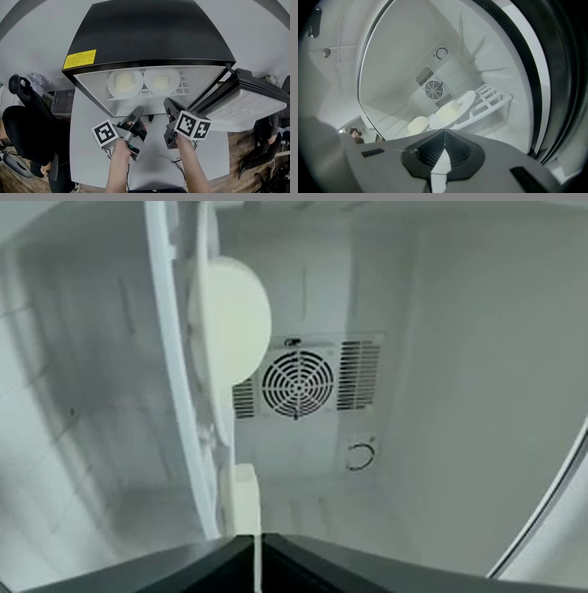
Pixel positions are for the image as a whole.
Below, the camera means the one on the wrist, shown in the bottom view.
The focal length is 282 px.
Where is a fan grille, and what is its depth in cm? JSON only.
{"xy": [298, 380], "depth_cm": 30.6}
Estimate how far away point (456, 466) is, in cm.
23.7
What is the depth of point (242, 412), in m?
0.336
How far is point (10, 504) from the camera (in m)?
0.179
